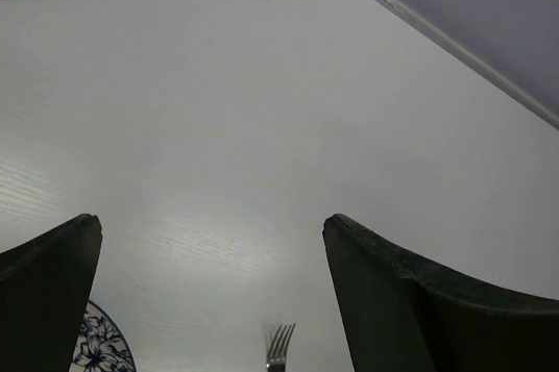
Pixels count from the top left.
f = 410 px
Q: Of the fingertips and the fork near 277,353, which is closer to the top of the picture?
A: the fingertips
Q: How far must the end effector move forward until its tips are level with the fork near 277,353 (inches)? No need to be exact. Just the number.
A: 2
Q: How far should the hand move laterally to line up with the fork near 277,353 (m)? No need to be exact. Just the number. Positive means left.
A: -0.06
